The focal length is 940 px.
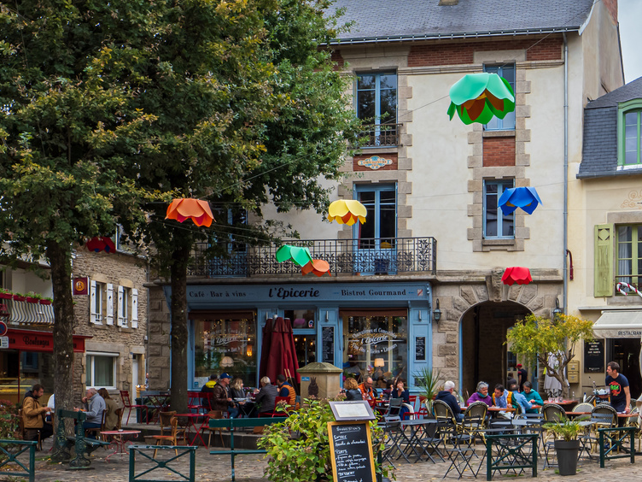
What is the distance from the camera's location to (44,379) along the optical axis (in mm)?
34842

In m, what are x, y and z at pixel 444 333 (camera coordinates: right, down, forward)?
(3.14, 2.36, 23.90)

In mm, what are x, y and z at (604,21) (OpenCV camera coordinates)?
(7924, -6090, 26729)

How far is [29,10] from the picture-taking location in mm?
13420

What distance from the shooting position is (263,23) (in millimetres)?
15434

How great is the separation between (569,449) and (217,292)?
46.7ft

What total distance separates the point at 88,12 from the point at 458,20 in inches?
530

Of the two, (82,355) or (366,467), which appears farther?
(82,355)

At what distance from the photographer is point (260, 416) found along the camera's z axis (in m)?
16.0

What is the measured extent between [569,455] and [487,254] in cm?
1165

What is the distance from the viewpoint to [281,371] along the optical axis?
62.0 ft

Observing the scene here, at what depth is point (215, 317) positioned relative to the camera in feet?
85.0

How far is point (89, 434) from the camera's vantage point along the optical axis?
14366mm

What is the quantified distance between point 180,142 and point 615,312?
1346 centimetres

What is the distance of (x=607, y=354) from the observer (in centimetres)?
2252

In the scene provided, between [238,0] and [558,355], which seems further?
[558,355]

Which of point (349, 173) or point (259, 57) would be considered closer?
point (259, 57)

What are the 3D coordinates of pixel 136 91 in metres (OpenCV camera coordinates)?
(-2.71, -2.19, 14.01)

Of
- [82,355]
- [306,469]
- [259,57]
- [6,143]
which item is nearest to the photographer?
[306,469]

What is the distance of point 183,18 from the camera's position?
14338 millimetres

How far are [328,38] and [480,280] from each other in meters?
7.42

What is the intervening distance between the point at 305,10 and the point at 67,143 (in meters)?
7.30

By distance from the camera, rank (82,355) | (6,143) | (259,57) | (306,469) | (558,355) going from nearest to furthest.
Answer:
1. (306,469)
2. (6,143)
3. (259,57)
4. (558,355)
5. (82,355)
